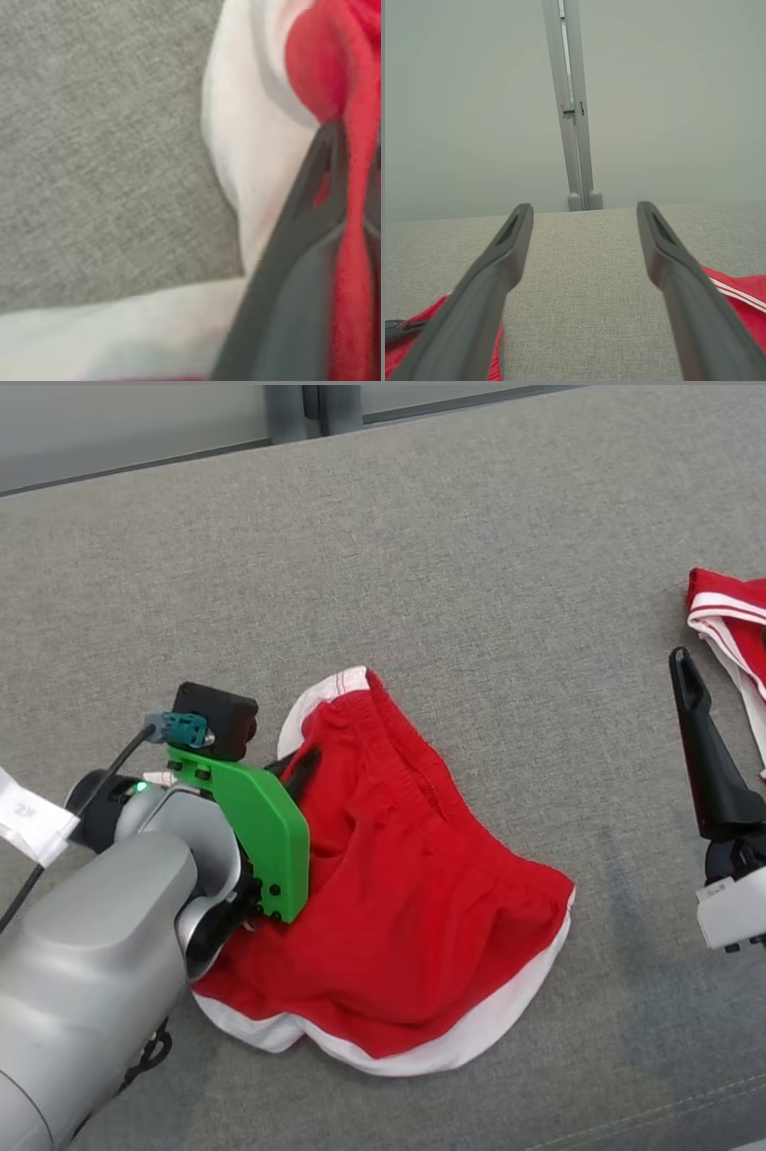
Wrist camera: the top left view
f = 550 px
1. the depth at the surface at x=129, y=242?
It's roughly 11.4 centimeters from the lens.
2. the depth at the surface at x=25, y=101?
It's roughly 12.3 centimeters from the lens.
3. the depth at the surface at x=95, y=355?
It's roughly 10.3 centimeters from the lens.
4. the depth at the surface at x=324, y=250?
It's roughly 7.4 centimeters from the lens.
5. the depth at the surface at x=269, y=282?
It's roughly 7.1 centimeters from the lens.
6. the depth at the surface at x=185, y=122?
It's roughly 12.1 centimeters from the lens.
